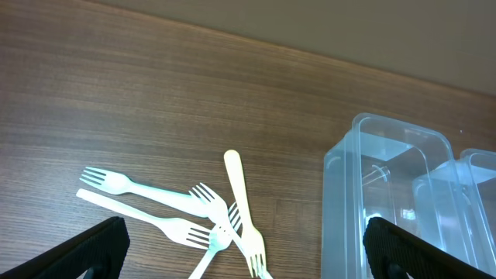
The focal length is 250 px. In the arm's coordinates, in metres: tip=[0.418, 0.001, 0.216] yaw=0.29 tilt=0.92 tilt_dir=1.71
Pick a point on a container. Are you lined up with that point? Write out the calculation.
Container: pixel (381, 162)
Where the gripper would land if lowered vertically: (209, 250)
Gap right in the picture ~ 0.256 m
Gap up in the picture ~ 0.128 m
Picture right, in the arm's axes = (cos(yaw), sin(yaw)) = (cos(0.29), sin(0.29)) = (0.958, 0.286)
Picture up, in the arm's axes = (-sin(yaw), cos(yaw)) = (-0.286, 0.958)
Move = gap right * picture right + gap up * picture up = 0.256 * (0.958, 0.286) + 0.128 * (-0.286, 0.958) = (0.209, 0.196) m
Goal = tip + move = (0.418, 0.001) + (0.209, 0.196) = (0.627, 0.197) m
Distance to move = sqrt(0.209**2 + 0.196**2) = 0.287 m
Lined up (within 0.02 m)? 0.287 >= 0.02, so no
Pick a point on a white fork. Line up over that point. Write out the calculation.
White fork: pixel (183, 232)
Where the gripper would land if lowered vertically: (209, 250)
Gap right in the picture ~ -0.033 m
Gap up in the picture ~ 0.020 m
Picture right, in the arm's axes = (cos(yaw), sin(yaw)) = (cos(0.29), sin(0.29)) = (0.958, 0.286)
Picture up, in the arm's axes = (-sin(yaw), cos(yaw)) = (-0.286, 0.958)
Move = gap right * picture right + gap up * picture up = -0.033 * (0.958, 0.286) + 0.020 * (-0.286, 0.958) = (-0.037, 0.010) m
Goal = tip + move = (0.418, 0.001) + (-0.037, 0.010) = (0.381, 0.011) m
Distance to move = sqrt((-0.037)**2 + 0.010**2) = 0.038 m
Lined up before the move (within 0.02 m)? 0.038 >= 0.02, so no
